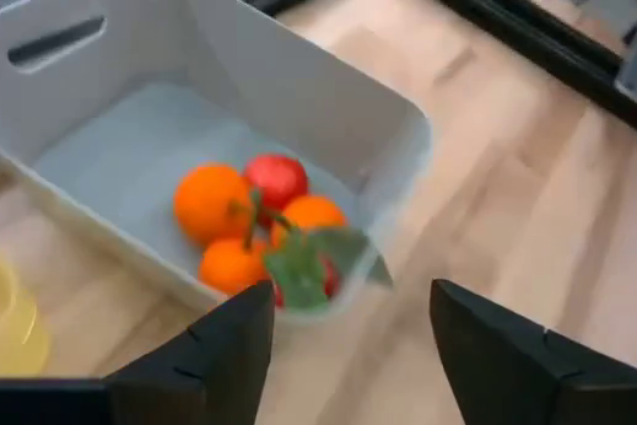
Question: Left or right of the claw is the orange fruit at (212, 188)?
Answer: Left, judging by the image.

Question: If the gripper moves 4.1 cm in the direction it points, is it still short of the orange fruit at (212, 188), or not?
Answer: yep

